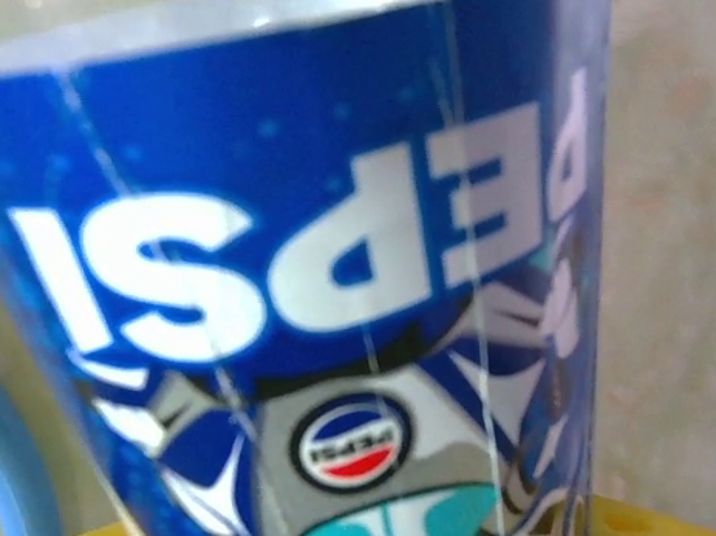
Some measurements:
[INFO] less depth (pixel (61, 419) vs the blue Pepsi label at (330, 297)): the blue Pepsi label at (330, 297)
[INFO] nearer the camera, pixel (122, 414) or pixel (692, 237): pixel (122, 414)
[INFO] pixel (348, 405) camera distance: 5 cm
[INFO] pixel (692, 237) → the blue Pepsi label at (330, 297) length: 23 cm
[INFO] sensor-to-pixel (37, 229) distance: 5 cm
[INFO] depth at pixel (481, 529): 5 cm
